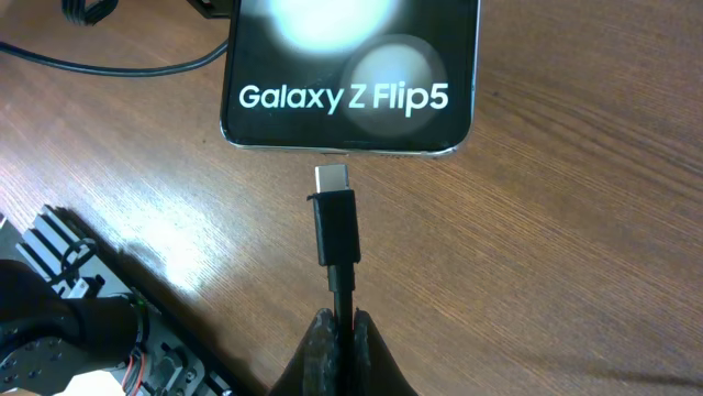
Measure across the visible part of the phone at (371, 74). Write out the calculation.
Actual size ~ 7.0 cm
Opposite edges: (225, 70), (475, 78)
Size in pixels = sqrt((475 - 225)**2 + (78 - 70)**2) = 250 px
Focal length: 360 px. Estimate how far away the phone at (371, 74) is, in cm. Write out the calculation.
Depth = focal length * actual size / size in pixels = 360 * 7.0 / 250 = 10.1 cm
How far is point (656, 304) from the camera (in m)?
0.254
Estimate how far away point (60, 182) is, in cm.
44.6
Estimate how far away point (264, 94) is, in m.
0.101
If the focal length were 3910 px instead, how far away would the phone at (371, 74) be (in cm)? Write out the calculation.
Depth = focal length * actual size / size in pixels = 3910 * 7.0 / 250 = 109.5 cm
